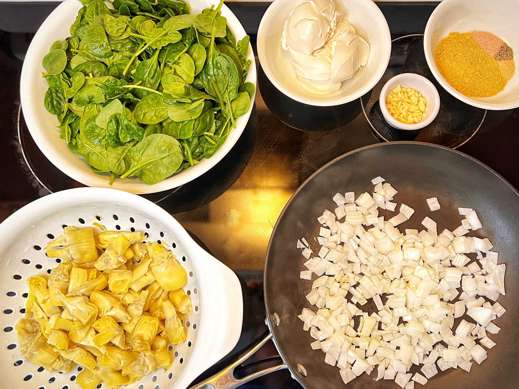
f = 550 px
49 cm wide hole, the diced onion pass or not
Yes.
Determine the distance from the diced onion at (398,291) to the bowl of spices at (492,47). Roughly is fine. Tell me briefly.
About 30 cm, straight-line.
